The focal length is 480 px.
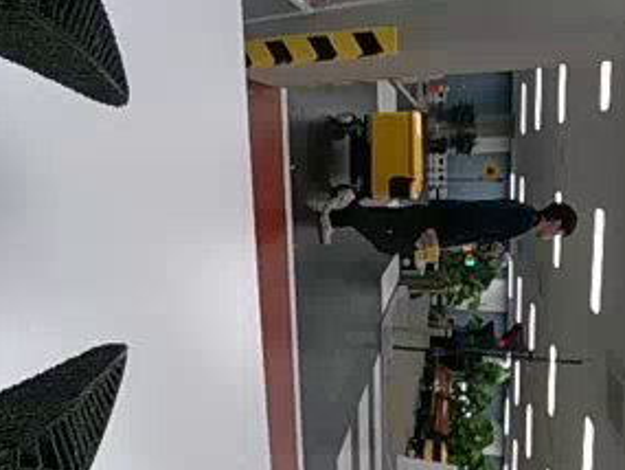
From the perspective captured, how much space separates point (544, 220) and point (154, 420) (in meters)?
3.51

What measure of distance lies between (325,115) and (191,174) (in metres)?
3.61

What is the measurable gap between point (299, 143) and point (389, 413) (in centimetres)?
526.4

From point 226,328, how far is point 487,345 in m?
6.58

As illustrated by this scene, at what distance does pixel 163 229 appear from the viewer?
0.40m

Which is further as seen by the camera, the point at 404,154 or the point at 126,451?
the point at 404,154

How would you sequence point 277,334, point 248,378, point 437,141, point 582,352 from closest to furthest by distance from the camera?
point 248,378
point 277,334
point 582,352
point 437,141

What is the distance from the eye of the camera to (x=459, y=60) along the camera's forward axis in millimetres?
2102

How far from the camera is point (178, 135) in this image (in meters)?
0.41

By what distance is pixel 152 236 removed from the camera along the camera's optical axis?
384 millimetres

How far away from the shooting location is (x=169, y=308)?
408 millimetres

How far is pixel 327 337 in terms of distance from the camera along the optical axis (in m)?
4.10

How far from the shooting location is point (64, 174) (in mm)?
297

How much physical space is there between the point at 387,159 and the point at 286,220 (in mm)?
1277

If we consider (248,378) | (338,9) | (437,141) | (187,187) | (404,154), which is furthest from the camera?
(437,141)

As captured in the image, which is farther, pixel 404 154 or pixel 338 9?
pixel 404 154

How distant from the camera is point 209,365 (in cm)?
47.4

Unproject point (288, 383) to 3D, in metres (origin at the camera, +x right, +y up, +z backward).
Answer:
(-0.157, -0.965, -3.121)

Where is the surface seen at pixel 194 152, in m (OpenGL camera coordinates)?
(-0.110, 0.077, -0.440)

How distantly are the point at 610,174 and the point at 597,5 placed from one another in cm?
446.5

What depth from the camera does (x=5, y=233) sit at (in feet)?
0.85

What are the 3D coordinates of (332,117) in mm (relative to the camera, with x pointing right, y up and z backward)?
(170, 1016, -4089)

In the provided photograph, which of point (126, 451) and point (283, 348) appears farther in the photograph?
point (283, 348)
